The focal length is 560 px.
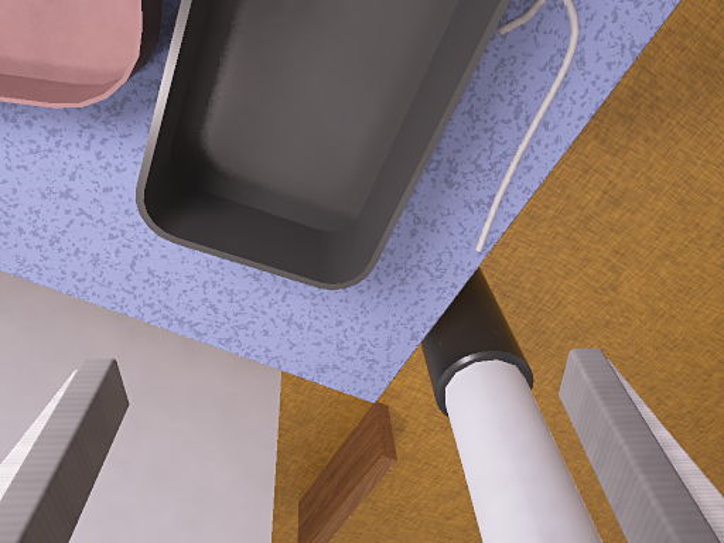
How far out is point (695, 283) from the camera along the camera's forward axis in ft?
4.956

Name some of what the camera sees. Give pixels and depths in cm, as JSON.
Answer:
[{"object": "bin", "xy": [303, 126], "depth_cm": 37.7}]

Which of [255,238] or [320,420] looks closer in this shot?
[255,238]

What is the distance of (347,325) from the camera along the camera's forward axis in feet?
1.552

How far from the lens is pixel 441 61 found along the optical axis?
1.113 ft

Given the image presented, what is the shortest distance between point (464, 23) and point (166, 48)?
7.21 inches

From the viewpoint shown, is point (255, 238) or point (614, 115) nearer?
point (255, 238)

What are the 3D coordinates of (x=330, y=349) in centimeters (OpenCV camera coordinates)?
(-2.8, 6.8, 48.6)

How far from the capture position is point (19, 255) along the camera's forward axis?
414 mm

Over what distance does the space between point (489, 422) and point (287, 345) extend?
17.8 cm

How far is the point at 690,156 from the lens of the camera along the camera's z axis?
130.9 cm

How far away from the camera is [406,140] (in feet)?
1.176

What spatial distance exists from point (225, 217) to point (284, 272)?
6.3 centimetres

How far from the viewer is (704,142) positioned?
50.91 inches

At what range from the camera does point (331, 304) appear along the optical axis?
0.460 meters

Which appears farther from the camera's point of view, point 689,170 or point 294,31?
point 689,170

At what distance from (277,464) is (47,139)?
1554 millimetres

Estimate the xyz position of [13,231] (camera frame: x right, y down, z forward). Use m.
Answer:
(-0.252, -0.029, 0.403)
